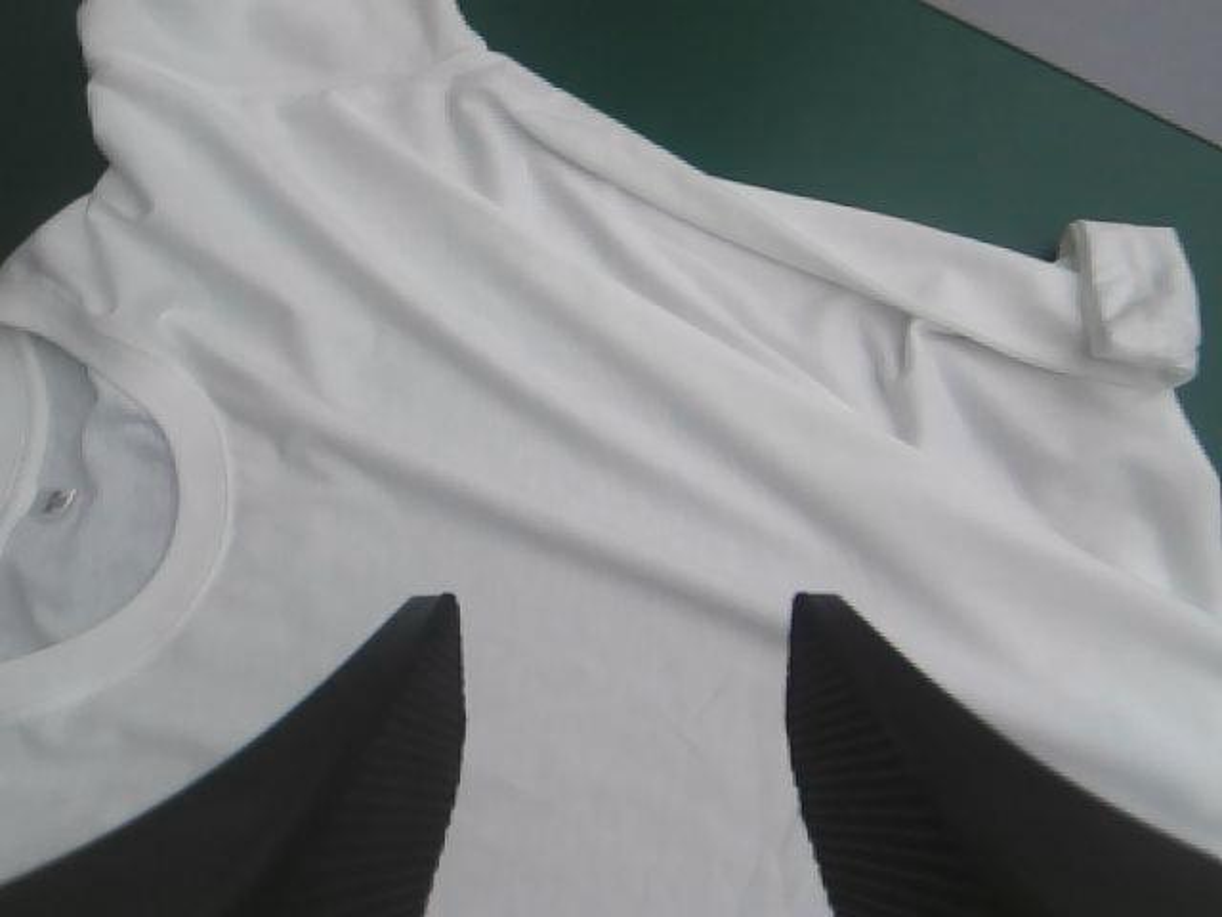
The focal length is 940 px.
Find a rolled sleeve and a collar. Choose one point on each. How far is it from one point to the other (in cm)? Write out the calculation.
Rolled sleeve: pixel (1127, 287), depth ~ 42.9 cm
Collar: pixel (182, 554), depth ~ 39.1 cm
Gap across the image ~ 42.5 cm
Depth gap = 42.9 - 39.1 = 3.8 cm
Total distance = sqrt(gap across the image**2 + depth gap**2) = sqrt(42.5**2 + 3.8**2) = 42.7 cm
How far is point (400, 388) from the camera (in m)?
0.405
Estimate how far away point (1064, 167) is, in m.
0.464
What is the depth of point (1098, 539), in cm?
40.2
